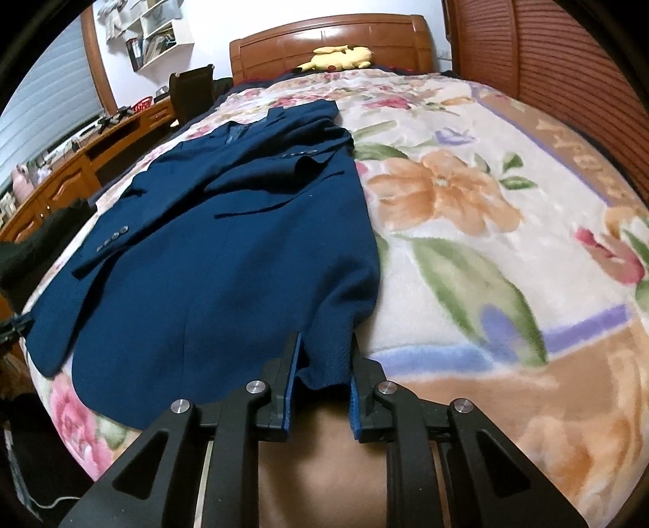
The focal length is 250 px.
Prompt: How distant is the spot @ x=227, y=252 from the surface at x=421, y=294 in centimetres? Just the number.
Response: 13.9

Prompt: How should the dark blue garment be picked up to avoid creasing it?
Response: Lift it gently by both shoulders and let the rest hang freely.

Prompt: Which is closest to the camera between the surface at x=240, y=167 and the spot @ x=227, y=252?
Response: spot @ x=227, y=252

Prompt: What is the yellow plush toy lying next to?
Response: the bed's headboard

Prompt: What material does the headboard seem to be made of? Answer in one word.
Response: wood

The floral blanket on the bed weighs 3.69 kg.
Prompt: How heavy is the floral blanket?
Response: The floral blanket weighs 3.69 kg.

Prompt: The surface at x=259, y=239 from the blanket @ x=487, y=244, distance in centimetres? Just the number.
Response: 17.2

